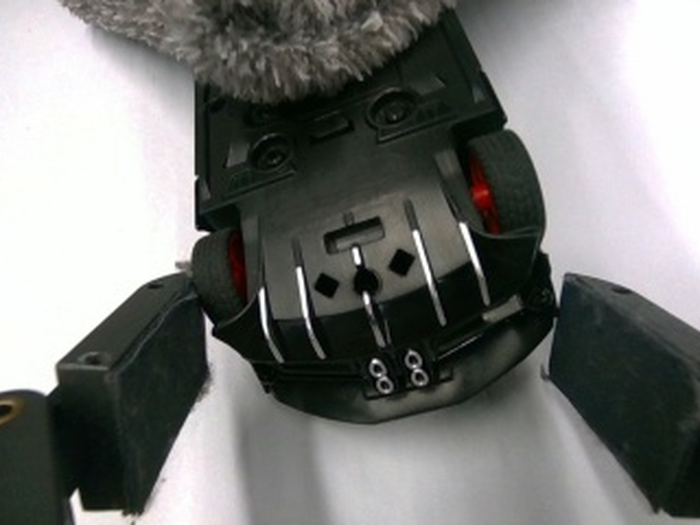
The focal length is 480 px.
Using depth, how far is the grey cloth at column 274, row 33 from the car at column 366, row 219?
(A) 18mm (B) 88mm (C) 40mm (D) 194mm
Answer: (C)
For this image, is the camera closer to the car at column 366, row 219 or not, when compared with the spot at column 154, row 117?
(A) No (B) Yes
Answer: (B)
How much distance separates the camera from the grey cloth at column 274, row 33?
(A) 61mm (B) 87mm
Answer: (B)
